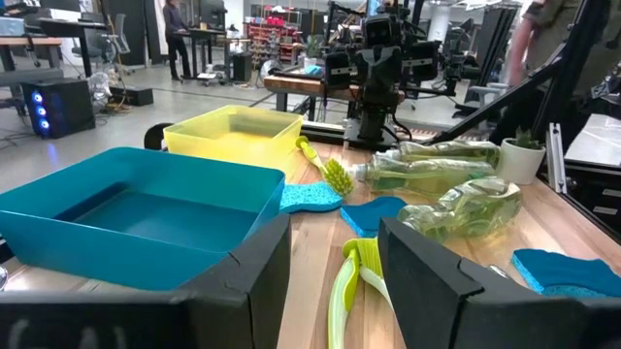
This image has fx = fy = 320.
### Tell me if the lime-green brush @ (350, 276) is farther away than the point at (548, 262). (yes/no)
no

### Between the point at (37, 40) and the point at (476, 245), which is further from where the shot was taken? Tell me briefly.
Looks like the point at (37, 40).

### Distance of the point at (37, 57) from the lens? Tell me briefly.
Maybe 124.6 inches.

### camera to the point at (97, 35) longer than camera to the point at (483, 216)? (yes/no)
yes

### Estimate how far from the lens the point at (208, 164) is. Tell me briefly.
Approximately 15.9 inches.

